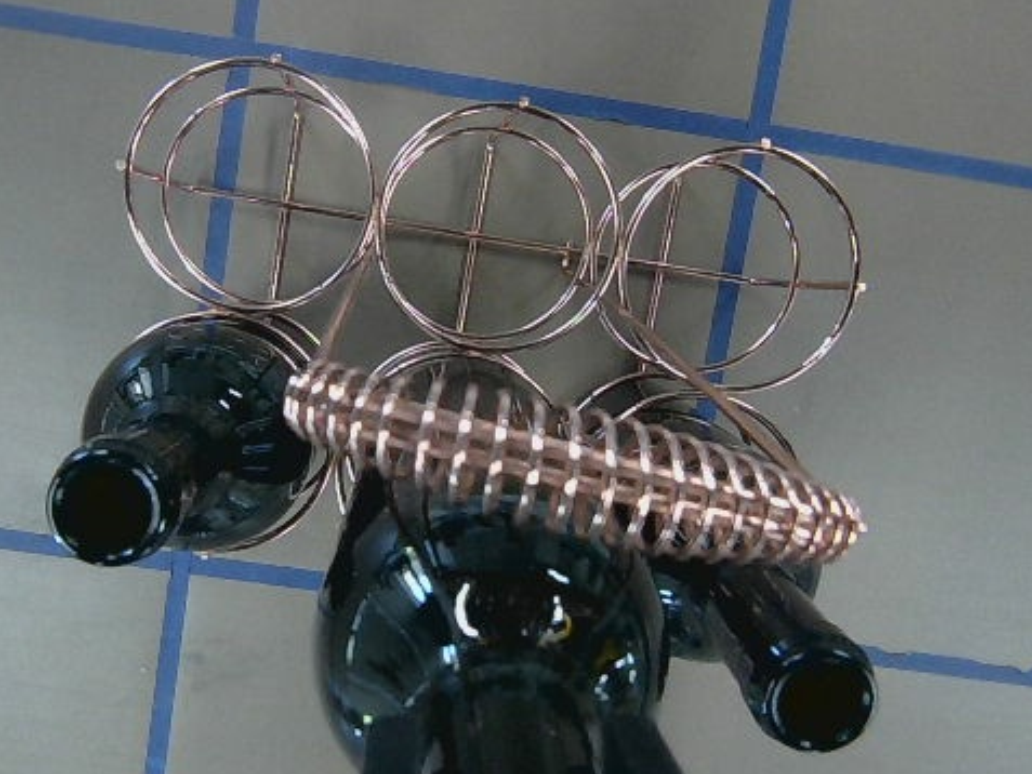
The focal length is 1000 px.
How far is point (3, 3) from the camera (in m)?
0.440
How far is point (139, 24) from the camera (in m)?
0.443
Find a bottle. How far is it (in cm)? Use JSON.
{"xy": [189, 459], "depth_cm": 24.3}
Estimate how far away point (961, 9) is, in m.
0.452
